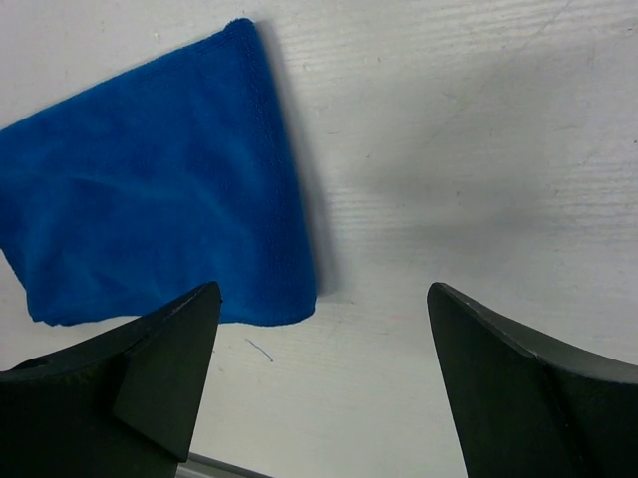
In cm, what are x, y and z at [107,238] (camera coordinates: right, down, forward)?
(-14.7, -0.5, 26.0)

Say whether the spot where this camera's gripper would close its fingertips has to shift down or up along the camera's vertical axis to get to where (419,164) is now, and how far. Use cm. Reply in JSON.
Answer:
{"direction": "up", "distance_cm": 5.5}

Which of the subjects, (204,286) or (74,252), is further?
(74,252)

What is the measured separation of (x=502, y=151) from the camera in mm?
166

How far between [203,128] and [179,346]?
0.425ft

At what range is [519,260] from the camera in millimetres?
181

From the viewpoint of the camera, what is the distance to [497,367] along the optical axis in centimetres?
9.1

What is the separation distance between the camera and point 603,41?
5.49 inches

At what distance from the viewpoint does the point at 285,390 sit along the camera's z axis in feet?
0.92

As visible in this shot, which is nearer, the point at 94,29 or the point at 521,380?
the point at 521,380

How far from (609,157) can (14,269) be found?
41.3 centimetres

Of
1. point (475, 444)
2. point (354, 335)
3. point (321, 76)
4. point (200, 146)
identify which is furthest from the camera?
point (354, 335)

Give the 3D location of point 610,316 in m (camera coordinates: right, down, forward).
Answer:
(0.129, 0.032, 0.176)

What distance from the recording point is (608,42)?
139mm

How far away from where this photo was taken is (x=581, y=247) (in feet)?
0.56

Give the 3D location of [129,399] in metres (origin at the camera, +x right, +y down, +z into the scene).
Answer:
(-0.042, 0.033, 0.083)

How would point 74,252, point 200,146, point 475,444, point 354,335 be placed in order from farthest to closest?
point 74,252, point 354,335, point 200,146, point 475,444

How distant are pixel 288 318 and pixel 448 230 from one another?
93 mm

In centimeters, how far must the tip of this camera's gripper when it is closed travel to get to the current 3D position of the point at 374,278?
7.1

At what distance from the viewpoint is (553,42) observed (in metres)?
0.14

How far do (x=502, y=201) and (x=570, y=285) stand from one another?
0.165 ft

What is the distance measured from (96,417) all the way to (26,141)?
0.25 m

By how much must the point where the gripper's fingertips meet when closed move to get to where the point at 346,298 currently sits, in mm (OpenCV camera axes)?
(13, 13, 78)

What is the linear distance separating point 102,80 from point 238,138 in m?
0.11

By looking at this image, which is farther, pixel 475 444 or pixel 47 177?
pixel 47 177

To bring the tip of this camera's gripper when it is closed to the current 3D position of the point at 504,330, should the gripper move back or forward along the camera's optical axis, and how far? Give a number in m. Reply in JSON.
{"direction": "back", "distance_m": 0.052}

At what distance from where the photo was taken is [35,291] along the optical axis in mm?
302
